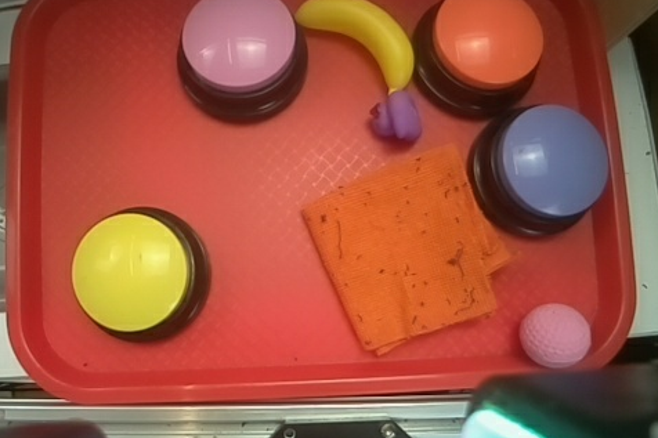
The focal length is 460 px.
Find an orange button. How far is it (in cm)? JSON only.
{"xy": [478, 43], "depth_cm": 27.9}
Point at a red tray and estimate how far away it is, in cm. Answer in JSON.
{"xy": [98, 143], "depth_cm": 30.9}
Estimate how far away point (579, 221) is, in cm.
29.9
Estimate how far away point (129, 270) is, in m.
0.273
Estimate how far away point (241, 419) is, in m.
0.297
